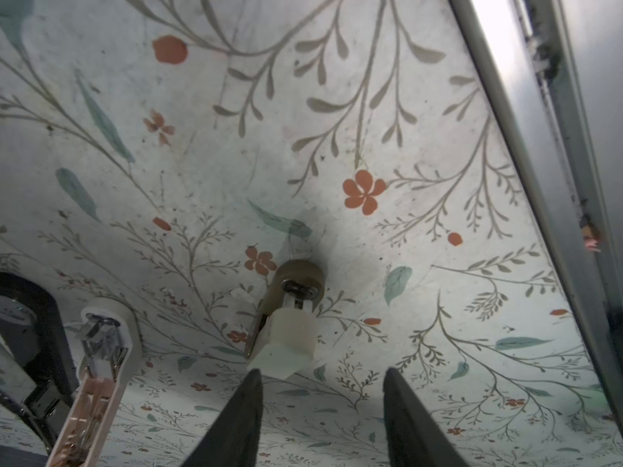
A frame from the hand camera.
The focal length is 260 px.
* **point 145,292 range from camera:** 0.162 m.
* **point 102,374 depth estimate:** 0.182 m.
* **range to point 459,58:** 0.079 m.
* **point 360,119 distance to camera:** 0.092 m.
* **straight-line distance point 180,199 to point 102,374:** 0.146 m.
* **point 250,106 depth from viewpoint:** 0.092 m.
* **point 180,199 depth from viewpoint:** 0.118 m.
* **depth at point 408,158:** 0.098 m.
